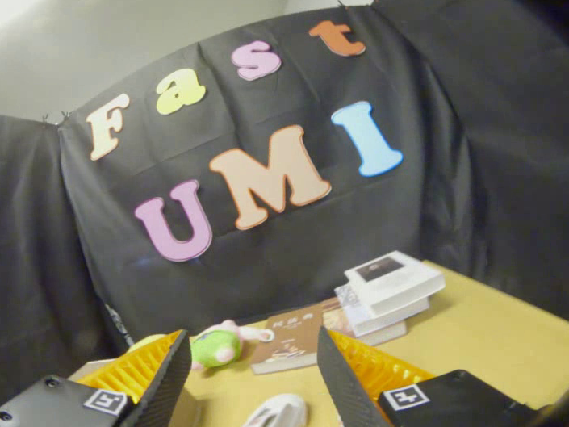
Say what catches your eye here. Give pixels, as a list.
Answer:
- table (487, 333)

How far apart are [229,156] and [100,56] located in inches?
47.90

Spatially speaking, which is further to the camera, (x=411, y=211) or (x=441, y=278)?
(x=411, y=211)

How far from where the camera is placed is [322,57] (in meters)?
0.953

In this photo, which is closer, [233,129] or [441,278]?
[441,278]

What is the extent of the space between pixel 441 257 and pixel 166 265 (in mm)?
1106

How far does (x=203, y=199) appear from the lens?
0.984m

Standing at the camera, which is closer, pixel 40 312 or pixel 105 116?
pixel 40 312

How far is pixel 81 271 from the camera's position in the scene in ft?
3.065

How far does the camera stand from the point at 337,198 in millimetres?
949

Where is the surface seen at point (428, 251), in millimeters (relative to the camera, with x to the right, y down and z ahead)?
(562, 156, 908)

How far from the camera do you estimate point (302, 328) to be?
59.7cm

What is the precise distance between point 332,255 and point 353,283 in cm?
31.4

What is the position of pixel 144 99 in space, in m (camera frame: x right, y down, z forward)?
(-0.637, -0.634, 1.018)

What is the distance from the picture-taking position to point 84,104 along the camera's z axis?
103.9cm

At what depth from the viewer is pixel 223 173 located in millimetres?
979

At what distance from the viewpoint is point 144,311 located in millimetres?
977

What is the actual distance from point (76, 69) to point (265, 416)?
202.2cm
